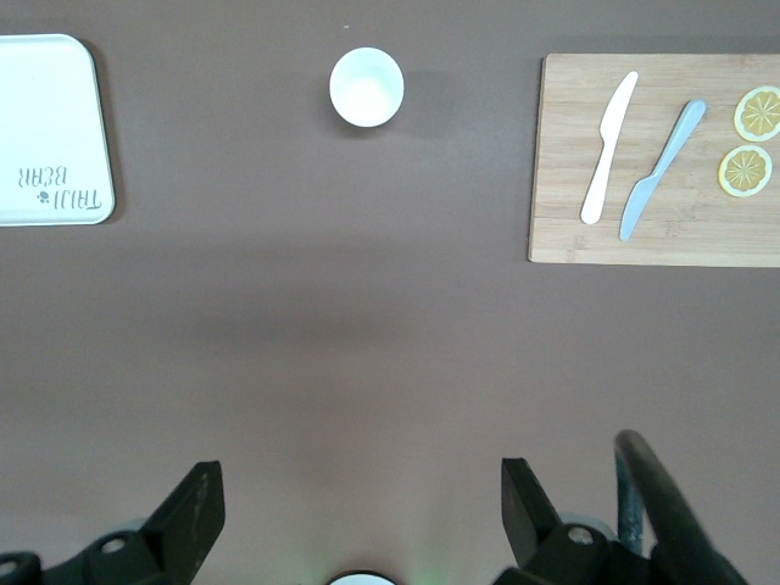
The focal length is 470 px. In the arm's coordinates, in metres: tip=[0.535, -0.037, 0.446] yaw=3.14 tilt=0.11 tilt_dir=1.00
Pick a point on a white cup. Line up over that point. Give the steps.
White cup: pixel (367, 79)
Going straight down, the gripper lands at: (402, 266)
Gap right in the image ≈ -0.033 m
Gap up in the image ≈ 0.210 m
Image right, in the arm's axes = (cos(yaw), sin(yaw)) = (cos(3.14), sin(3.14)) = (-1.000, 0.002)
Image up, in the arm's axes = (-sin(yaw), cos(yaw)) = (-0.002, -1.000)
Move = gap right * image right + gap up * image up = -0.033 * (-1.000, 0.002) + 0.210 * (-0.002, -1.000) = (0.033, -0.210) m
Target = tip + move = (0.535, -0.037) + (0.033, -0.210) = (0.568, -0.247) m
Distance to move = sqrt(0.033^2 + (-0.210)^2) = 0.213 m
Lined up before the move (within 0.02 m)? 0.213 >= 0.02, so no
